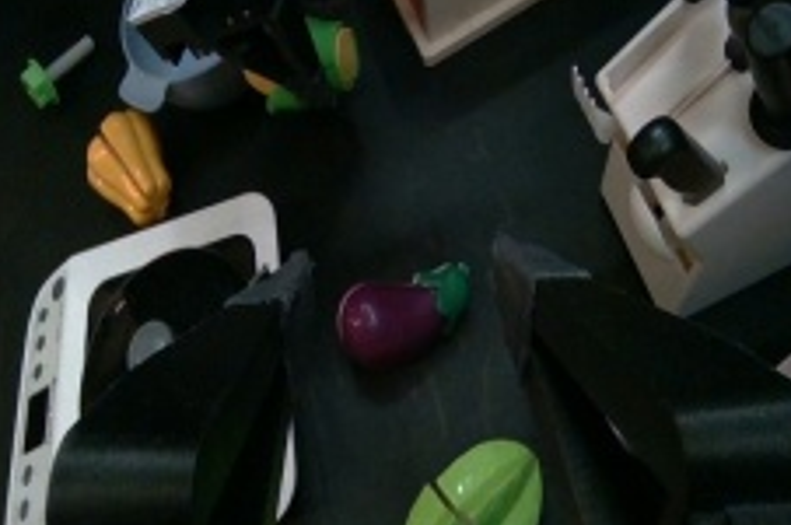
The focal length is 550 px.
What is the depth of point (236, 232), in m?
0.39
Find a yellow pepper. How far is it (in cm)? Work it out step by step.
Pixel: (127, 169)
Edges: (88, 181), (158, 160)
Size in pixels = sqrt((158 - 88)^2 + (181 - 160)^2) = 73 px
Actual size: about 5.8 cm
Depth = focal length * actual size / size in pixels = 550 * 5.8 / 73 = 43.7 cm
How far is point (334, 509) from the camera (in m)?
0.32
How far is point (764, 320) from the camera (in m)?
0.31
